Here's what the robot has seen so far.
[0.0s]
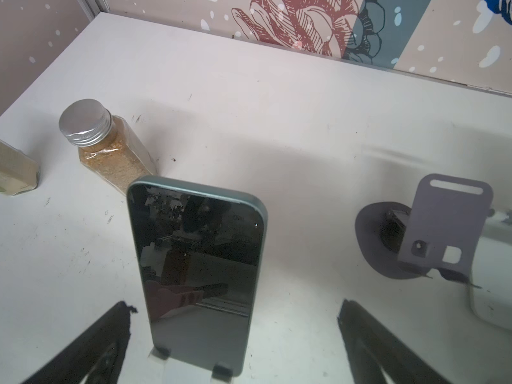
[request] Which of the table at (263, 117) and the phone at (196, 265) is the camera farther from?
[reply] the table
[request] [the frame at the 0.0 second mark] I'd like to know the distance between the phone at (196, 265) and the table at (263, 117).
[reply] 10.3 inches
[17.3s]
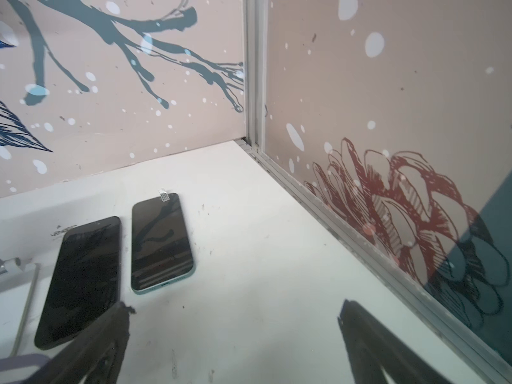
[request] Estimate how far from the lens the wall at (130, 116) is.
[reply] 16.6 inches
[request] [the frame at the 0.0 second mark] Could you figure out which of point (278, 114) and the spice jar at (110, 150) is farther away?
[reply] point (278, 114)
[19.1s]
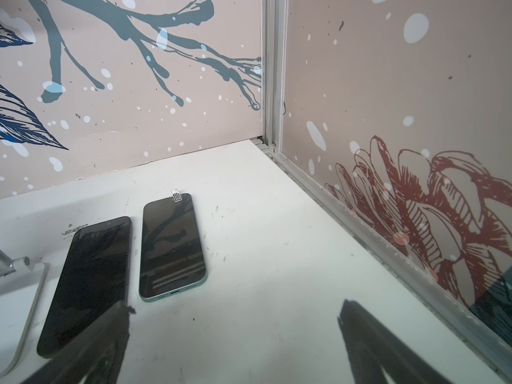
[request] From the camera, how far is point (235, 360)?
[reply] 6.9 inches
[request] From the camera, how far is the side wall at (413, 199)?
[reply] 10.9 inches
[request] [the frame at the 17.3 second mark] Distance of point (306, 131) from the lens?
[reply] 15.7 inches
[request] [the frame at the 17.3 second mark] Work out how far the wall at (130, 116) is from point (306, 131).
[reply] 13.9 inches
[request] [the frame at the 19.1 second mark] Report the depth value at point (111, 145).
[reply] 16.3 inches
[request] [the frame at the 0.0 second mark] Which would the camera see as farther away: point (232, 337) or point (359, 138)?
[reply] point (359, 138)
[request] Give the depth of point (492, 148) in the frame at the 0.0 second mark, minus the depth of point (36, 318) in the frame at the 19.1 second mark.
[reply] 4.8 inches
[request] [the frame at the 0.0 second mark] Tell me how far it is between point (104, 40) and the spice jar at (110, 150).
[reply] 13.7 inches
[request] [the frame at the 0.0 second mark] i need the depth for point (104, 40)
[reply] 15.6 inches
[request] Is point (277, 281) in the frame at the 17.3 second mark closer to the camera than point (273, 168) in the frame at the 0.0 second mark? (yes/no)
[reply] yes
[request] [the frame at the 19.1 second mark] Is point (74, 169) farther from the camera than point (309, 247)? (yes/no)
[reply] yes
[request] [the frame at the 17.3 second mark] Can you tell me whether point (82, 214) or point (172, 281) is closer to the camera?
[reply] point (172, 281)
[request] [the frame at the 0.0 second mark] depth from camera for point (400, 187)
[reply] 11.5 inches
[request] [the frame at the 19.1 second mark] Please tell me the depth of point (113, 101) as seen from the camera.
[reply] 15.1 inches
